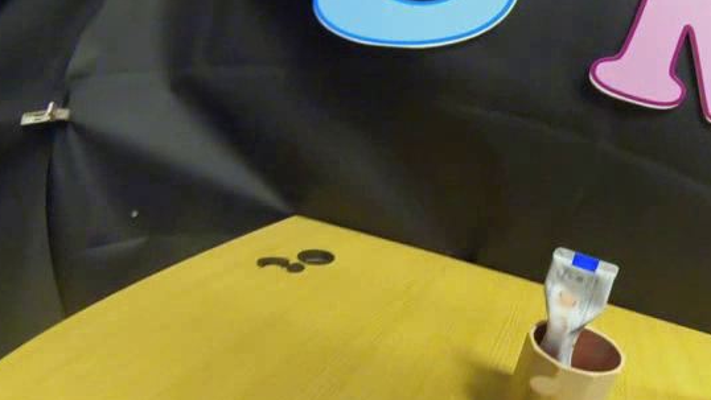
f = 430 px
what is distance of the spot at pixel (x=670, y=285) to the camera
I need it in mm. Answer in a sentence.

Looking through the camera, the spot at pixel (x=670, y=285) is about 442 millimeters away.

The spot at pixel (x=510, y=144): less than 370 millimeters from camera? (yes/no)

No.

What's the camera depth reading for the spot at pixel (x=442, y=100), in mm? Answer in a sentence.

Seen from the camera, the spot at pixel (x=442, y=100) lies at a depth of 515 millimeters.

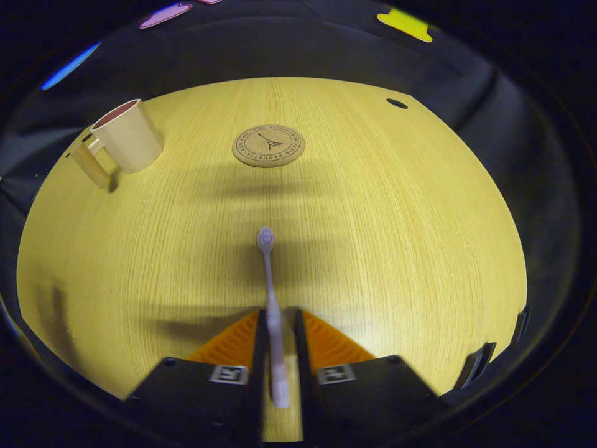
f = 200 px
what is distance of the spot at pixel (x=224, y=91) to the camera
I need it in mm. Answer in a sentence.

Looking through the camera, the spot at pixel (x=224, y=91) is about 323 millimeters away.

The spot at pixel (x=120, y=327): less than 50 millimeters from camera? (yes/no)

No.

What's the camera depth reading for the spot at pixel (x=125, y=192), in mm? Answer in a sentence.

Seen from the camera, the spot at pixel (x=125, y=192) lies at a depth of 183 millimeters.

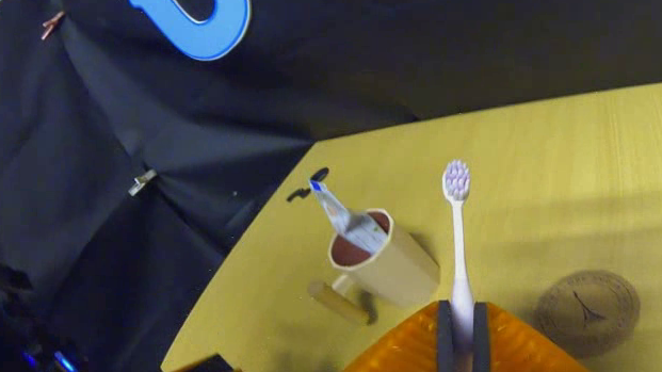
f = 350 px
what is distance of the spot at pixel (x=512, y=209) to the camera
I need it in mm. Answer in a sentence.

Looking through the camera, the spot at pixel (x=512, y=209) is about 335 millimeters away.

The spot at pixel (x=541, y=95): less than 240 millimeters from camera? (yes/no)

No.

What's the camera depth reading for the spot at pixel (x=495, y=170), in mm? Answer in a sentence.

Seen from the camera, the spot at pixel (x=495, y=170) lies at a depth of 396 millimeters.

